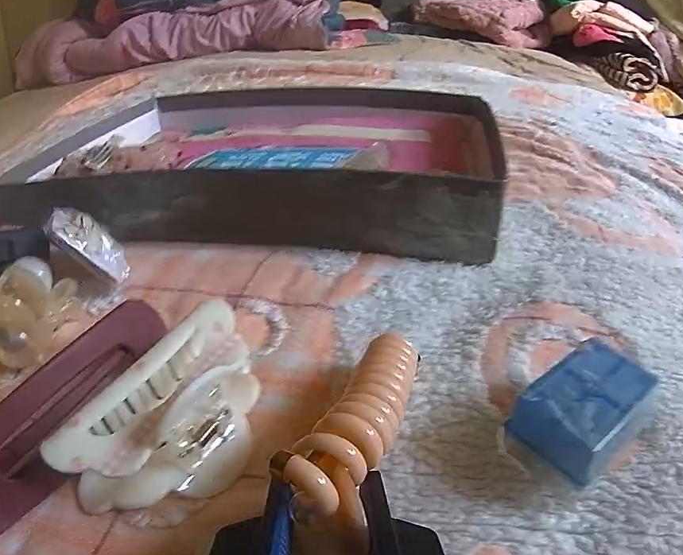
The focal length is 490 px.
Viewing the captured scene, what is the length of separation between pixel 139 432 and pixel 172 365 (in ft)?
0.080

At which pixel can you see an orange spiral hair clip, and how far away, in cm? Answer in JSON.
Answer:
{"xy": [370, 401], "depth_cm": 12.3}

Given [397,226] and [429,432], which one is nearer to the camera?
[429,432]

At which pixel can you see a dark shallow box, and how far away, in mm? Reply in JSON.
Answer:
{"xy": [250, 217], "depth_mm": 223}

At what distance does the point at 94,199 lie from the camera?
233 millimetres

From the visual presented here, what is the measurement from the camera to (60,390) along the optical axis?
13.3 centimetres

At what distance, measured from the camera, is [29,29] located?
2153 millimetres

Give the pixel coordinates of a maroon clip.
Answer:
[52, 424]

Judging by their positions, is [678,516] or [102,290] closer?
[678,516]

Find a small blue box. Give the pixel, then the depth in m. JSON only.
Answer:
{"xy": [580, 409], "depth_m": 0.115}

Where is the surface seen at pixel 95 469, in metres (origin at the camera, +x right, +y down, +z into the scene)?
(-0.064, 0.047, 0.107)

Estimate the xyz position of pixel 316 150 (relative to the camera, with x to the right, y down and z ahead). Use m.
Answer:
(-0.017, -0.093, 0.347)

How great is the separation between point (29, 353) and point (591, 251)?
0.255 m

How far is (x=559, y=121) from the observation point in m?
0.501

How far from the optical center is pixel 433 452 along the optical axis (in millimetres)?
132

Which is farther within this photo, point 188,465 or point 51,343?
point 51,343

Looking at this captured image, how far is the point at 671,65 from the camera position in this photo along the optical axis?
1259 millimetres

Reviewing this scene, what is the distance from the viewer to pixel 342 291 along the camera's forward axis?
195 mm

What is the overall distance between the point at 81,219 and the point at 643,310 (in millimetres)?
250

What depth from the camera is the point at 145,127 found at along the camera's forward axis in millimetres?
418

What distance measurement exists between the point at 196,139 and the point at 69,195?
0.615 ft
